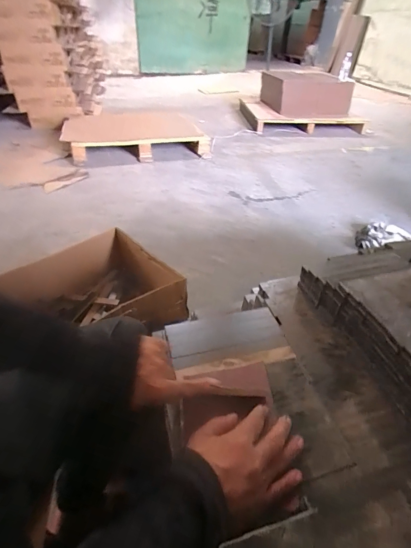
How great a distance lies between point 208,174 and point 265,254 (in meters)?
0.981

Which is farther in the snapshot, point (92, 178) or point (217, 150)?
point (217, 150)

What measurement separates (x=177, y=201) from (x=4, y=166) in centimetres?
148.6

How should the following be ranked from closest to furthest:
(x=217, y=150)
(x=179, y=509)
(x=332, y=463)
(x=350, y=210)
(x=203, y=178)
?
(x=179, y=509) → (x=332, y=463) → (x=350, y=210) → (x=203, y=178) → (x=217, y=150)

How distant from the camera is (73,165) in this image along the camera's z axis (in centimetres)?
223.6

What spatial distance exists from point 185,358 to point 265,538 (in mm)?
232

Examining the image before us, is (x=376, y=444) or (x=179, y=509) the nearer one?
(x=179, y=509)

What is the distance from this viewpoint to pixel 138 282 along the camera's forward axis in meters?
1.035

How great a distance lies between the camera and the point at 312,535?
0.758 ft

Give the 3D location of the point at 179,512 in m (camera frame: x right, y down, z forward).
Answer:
(-0.022, 0.201, 0.260)

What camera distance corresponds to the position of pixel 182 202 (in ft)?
6.061

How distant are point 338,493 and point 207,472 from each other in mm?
114

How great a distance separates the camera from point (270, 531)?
0.232m

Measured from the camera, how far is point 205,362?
432 mm

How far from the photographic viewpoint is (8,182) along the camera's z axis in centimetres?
213.9

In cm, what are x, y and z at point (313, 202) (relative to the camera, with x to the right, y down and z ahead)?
(68.8, -45.4, 195.9)

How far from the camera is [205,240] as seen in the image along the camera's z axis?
1.599m

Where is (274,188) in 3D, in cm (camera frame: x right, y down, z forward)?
(47.6, -58.9, 212.0)

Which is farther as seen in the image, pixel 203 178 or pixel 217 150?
pixel 217 150

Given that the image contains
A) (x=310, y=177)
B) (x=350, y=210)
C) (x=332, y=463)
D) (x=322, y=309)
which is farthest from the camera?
(x=310, y=177)

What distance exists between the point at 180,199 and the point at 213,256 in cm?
55.9

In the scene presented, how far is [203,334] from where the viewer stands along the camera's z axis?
1.563 feet

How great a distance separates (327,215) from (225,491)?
1803 mm
